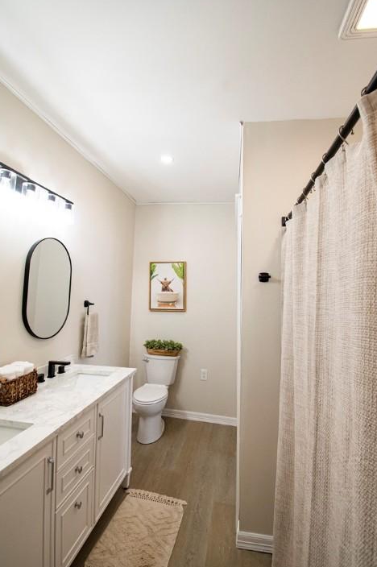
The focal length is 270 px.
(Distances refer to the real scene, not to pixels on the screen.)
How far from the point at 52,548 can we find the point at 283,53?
94.4 inches

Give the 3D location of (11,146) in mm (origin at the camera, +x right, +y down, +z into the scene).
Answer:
(-988, -764, 1460)

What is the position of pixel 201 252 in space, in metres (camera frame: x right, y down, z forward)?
(0.16, -0.37, 3.18)

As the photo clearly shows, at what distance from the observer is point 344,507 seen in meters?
0.80

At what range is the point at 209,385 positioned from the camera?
312 centimetres

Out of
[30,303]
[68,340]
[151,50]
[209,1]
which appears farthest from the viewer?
[68,340]

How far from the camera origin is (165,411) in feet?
10.5

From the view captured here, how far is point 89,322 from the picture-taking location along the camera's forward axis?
218 cm

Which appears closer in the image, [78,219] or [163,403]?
[78,219]

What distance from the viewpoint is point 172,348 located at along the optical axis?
3.03 m

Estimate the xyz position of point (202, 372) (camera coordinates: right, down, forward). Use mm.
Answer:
(162, 1032, 3135)

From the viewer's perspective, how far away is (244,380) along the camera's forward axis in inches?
64.2

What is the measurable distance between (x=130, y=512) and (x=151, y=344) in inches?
59.4

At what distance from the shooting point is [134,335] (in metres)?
3.27

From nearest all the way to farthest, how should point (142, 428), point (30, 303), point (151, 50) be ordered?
1. point (151, 50)
2. point (30, 303)
3. point (142, 428)

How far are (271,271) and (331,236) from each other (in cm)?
75

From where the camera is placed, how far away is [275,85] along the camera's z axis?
4.50ft

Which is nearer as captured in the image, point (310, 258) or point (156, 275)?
point (310, 258)

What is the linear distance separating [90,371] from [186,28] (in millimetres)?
2017

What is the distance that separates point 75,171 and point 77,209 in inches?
11.3

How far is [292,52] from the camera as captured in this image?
1176mm

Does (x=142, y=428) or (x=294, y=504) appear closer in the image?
(x=294, y=504)

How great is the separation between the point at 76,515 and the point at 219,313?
2140 millimetres
